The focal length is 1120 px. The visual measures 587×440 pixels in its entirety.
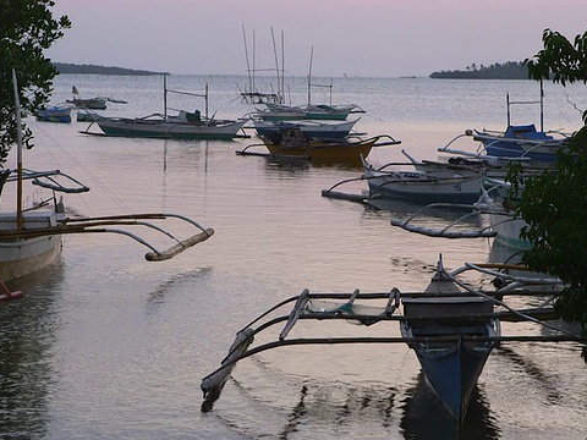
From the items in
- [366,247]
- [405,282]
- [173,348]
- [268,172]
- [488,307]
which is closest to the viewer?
[488,307]

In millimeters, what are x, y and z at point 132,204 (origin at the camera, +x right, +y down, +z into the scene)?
(-4750, -452, 33146)

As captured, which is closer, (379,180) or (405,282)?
(405,282)

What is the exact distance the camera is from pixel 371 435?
1234 cm

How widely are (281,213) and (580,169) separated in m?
23.2

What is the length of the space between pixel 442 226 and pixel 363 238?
3146mm

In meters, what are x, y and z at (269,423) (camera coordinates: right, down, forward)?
(-0.27, 2.30, 12.72)

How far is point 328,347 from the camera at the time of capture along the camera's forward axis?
53.8 feet

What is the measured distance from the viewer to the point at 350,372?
15.0m

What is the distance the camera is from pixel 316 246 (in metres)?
26.0

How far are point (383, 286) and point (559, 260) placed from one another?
11866 mm

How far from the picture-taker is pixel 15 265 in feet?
67.1

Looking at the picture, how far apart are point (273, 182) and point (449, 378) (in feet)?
96.1

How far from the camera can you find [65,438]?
1205 cm

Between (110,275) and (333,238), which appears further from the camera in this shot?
(333,238)

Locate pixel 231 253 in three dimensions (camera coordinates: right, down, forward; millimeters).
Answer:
(-1357, 739, 24684)

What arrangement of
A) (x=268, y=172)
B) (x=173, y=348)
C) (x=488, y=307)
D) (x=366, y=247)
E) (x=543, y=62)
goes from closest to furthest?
1. (x=543, y=62)
2. (x=488, y=307)
3. (x=173, y=348)
4. (x=366, y=247)
5. (x=268, y=172)

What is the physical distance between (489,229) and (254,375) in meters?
12.3

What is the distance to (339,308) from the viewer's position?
13.8 m

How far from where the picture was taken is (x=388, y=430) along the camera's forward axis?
12503 mm

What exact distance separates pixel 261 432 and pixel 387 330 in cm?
527

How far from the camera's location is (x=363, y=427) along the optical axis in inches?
496
